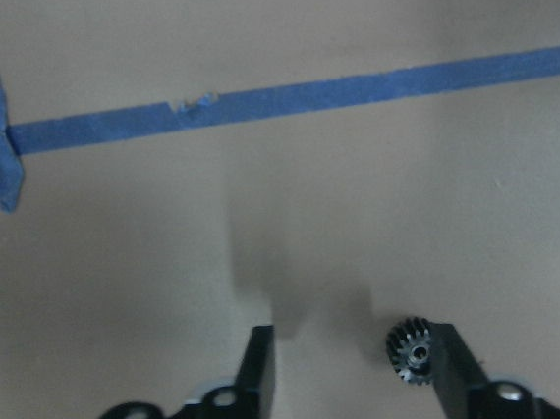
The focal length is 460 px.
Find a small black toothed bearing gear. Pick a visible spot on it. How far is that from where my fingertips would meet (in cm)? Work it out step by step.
Where the fingertips would meet: pixel (352, 348), depth ≈ 16.0 cm
Small black toothed bearing gear: pixel (409, 340), depth ≈ 16.4 cm
Forward = object depth - fingertip depth = 16.4 - 16.0 = 0.4 cm
Right of the fingertips ≈ 2.1 cm
Down from the fingertips ≈ -0.1 cm
Straight-line distance = sqrt(forward^2 + right^2 + down^2) = sqrt(0.4^2 + 2.1^2 + (-0.1)^2) = 2.1 cm
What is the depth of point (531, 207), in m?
0.17
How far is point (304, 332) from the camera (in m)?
0.17
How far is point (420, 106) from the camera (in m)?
0.16
